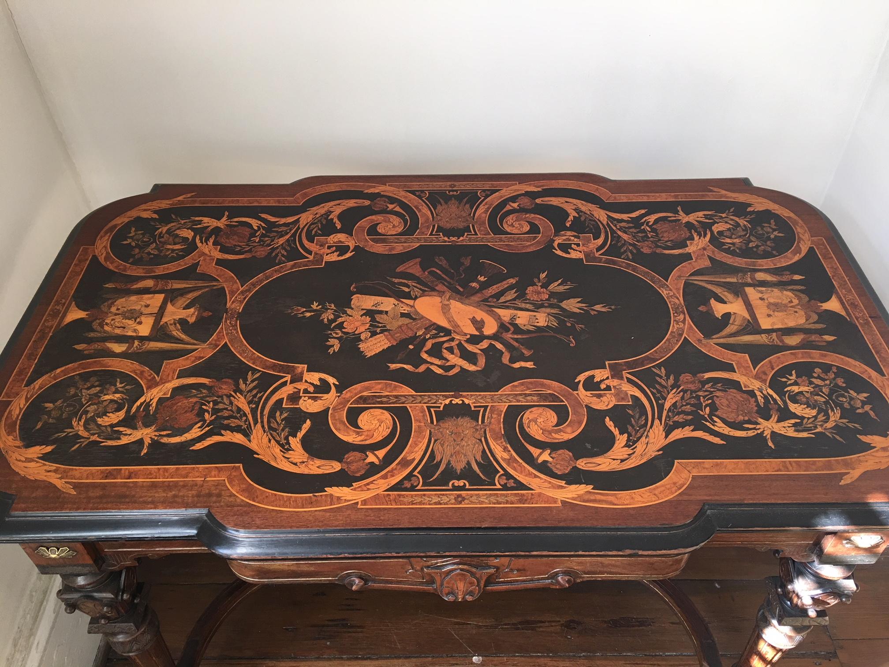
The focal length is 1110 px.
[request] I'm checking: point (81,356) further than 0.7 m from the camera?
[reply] Yes
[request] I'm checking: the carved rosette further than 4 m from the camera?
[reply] No
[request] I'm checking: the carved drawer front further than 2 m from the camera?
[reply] No
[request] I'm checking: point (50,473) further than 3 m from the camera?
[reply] No
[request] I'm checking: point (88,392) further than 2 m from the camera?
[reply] No
